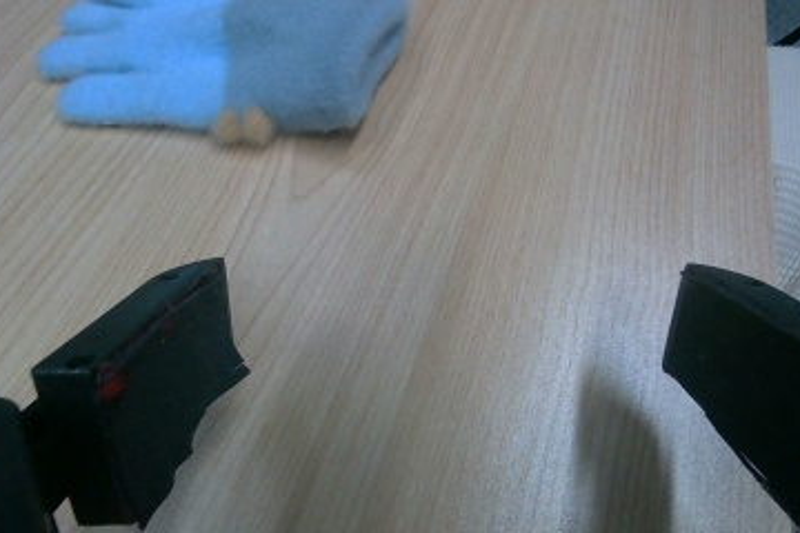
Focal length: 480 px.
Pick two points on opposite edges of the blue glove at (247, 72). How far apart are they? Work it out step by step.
Real size ≈ 12.2 cm
Opposite edges: (41, 72), (385, 72)
Size in pixels = 385 − 41 = 344 px
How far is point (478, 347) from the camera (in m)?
0.114
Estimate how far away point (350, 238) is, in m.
0.131
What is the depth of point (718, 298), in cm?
7.8
